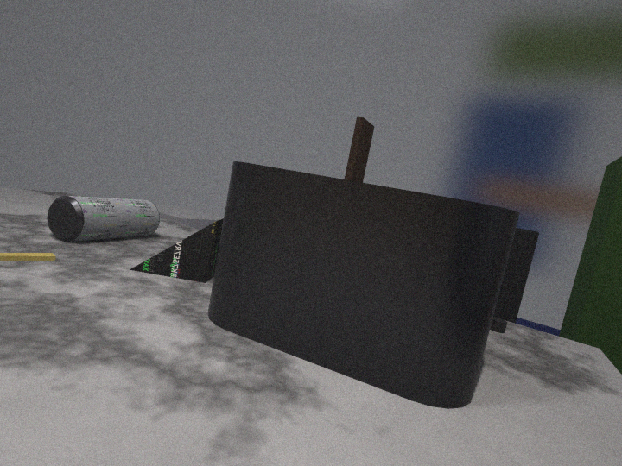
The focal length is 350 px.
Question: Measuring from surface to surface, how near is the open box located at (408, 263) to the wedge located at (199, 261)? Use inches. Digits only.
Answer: 1.8

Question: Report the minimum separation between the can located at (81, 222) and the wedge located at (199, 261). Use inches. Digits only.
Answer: 2.6

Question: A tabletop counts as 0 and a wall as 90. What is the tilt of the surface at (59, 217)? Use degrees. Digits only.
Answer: 90

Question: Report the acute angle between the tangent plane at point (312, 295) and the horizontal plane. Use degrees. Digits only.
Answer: 90

